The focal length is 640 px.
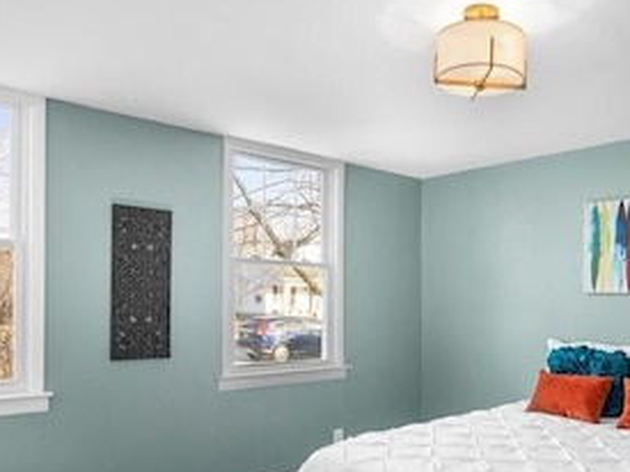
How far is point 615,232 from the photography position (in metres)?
3.86

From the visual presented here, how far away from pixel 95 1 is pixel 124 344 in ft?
6.45

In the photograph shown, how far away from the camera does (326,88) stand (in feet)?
10.9

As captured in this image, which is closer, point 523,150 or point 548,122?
point 548,122

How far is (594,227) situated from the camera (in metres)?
3.98

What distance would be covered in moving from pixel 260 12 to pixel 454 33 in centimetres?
75

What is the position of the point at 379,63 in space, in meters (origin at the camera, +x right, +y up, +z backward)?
(0.31, 0.76, -2.92)

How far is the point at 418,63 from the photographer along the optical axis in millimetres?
2890

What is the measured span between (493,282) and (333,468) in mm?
2423

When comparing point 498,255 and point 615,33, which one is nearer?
point 615,33

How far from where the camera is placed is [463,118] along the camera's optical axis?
366cm

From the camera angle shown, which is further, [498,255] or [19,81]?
[498,255]

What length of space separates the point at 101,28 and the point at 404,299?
3174 mm

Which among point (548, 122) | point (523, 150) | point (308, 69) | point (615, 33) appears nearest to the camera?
point (615, 33)

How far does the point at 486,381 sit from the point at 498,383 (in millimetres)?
115

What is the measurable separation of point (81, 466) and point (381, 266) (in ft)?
8.24

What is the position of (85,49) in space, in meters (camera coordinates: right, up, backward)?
(-0.94, 0.78, -3.00)

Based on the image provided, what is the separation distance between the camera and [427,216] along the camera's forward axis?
532 centimetres

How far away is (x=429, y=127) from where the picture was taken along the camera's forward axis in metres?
3.88

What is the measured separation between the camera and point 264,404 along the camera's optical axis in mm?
4354

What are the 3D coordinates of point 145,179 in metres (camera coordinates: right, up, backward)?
(-0.95, 0.31, -3.99)

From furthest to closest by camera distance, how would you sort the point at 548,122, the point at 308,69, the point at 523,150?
1. the point at 523,150
2. the point at 548,122
3. the point at 308,69

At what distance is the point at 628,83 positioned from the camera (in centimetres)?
295
